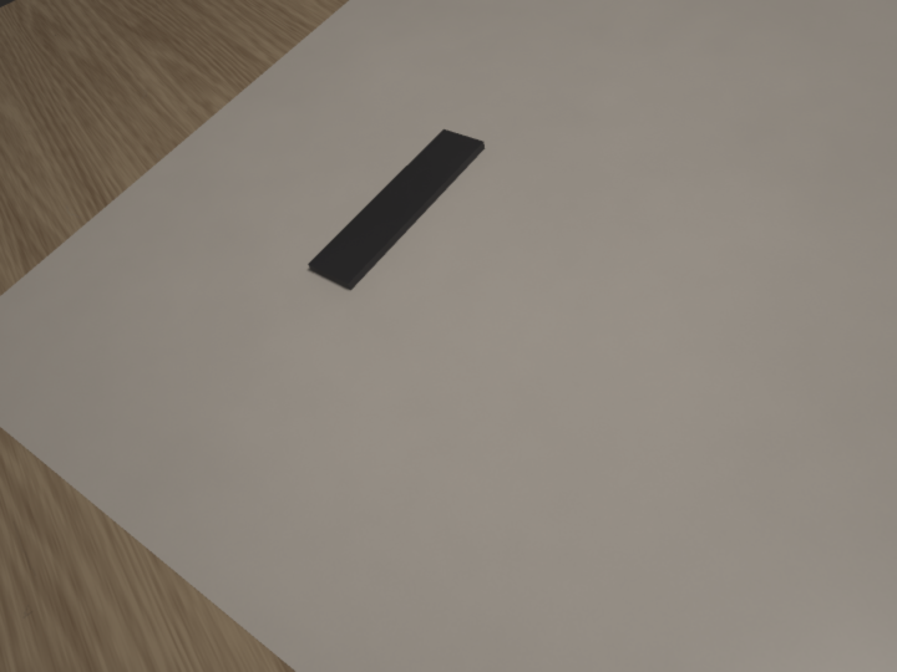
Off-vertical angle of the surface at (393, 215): 90°
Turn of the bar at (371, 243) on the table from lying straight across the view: 53°
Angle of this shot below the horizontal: 52°
